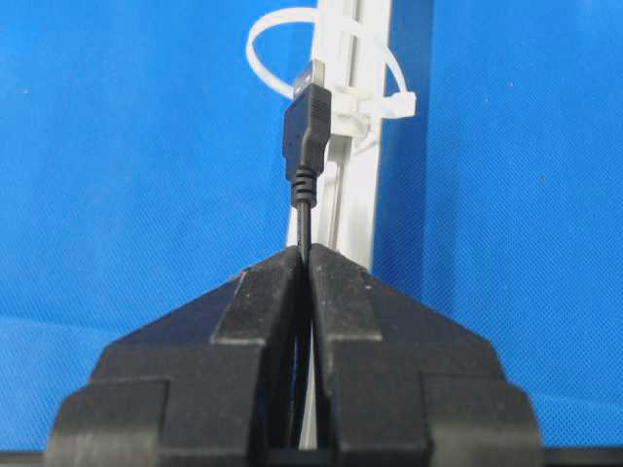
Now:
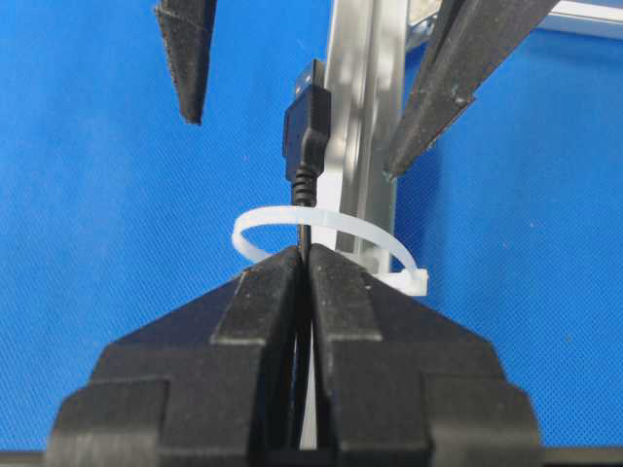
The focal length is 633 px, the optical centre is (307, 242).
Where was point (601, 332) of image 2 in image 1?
[572, 171]
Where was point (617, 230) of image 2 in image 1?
[588, 89]
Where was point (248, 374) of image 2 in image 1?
on the gripper
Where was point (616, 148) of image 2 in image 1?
[589, 22]
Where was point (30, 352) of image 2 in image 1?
[72, 187]
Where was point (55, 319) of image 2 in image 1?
[93, 161]
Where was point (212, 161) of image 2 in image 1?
[227, 33]
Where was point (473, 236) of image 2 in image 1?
[460, 94]
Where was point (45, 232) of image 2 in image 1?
[80, 90]
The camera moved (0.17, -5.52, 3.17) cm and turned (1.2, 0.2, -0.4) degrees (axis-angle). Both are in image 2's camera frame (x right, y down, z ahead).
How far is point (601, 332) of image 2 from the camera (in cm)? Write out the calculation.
Match in image 1: (572, 171)
Lens distortion: small
Corrected for the turn = (572, 171) rotated by (-1.2, -0.2, 0.4) degrees = (569, 186)
Disparity in y = 186 − 332 = -146 px
Pixels from centre = 186 − 242 = -56 px
Depth = (focal length × move down − pixels from centre × move ahead) / disparity = (633 × (-5.52) − (-56) × 3.17) / (-146) = (-3494.16 − (-177.52)) / (-146) = -3316.64 / (-146) = 22.7 cm
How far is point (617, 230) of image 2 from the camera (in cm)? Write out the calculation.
Match in image 1: (588, 89)
Lens distortion: small
Corrected for the turn = (588, 89) rotated by (-1.2, -0.2, 0.4) degrees = (585, 105)
Disparity in y = 105 − 230 = -125 px
Pixels from centre = 105 − 242 = -137 px
Depth = (focal length × move down − pixels from centre × move ahead) / disparity = (633 × (-5.52) − (-137) × 3.17) / (-125) = (-3494.16 − (-434.29)) / (-125) = -3059.87 / (-125) = 24.5 cm
